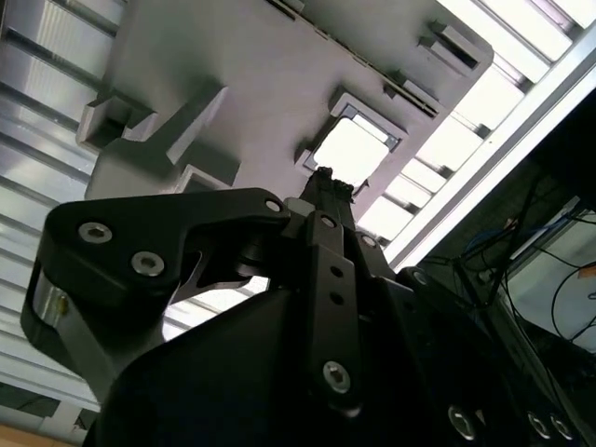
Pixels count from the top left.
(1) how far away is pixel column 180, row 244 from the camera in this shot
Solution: Roughly 8.3 centimeters.
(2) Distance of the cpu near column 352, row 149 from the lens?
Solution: Roughly 26.2 centimeters.
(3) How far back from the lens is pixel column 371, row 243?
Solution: Roughly 12.8 centimeters.
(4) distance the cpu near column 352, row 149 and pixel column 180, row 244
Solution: Roughly 19.8 centimeters.
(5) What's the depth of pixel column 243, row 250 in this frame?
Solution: Roughly 11.4 centimeters.
